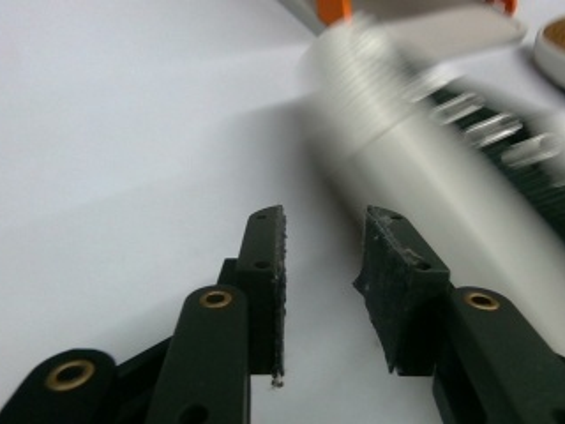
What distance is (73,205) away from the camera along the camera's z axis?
0.575ft

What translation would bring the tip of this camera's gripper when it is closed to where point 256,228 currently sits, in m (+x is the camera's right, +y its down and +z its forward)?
(-0.019, -0.003, -0.019)

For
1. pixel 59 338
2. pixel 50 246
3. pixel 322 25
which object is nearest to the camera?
pixel 59 338

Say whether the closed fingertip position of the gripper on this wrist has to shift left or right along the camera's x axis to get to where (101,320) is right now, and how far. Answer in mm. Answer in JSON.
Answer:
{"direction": "left", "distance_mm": 81}

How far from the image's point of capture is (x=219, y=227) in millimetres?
183

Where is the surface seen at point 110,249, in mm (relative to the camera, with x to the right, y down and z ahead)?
(-74, 16, 165)

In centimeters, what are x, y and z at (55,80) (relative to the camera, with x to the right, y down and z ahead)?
(-13.2, -7.7, 22.5)

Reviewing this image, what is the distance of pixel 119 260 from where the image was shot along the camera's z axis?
0.163m

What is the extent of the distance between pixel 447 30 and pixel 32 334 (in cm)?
38.8

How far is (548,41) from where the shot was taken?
13.40 inches

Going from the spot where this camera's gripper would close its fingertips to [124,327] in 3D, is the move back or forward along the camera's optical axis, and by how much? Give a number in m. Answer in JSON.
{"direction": "forward", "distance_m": 0.034}

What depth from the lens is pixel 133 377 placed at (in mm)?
64

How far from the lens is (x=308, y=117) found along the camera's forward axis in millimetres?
247

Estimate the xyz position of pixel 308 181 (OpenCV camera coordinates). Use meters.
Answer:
(0.014, -0.017, 0.213)

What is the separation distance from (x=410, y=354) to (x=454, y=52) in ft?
1.091

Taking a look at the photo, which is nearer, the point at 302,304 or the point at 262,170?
the point at 302,304

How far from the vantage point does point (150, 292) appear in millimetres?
158

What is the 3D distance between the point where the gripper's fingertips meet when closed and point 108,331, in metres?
0.093

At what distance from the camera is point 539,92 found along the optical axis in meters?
0.330

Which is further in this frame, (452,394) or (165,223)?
(165,223)

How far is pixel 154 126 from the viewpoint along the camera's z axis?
217 millimetres

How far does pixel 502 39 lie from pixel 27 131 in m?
0.407

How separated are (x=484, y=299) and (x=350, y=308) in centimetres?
10.1

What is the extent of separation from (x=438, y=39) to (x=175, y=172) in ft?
0.903

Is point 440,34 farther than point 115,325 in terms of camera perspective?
Yes

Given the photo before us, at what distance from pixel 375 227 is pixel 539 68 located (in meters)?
0.371

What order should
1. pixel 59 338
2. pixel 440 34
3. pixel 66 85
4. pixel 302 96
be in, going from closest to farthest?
pixel 59 338
pixel 66 85
pixel 302 96
pixel 440 34
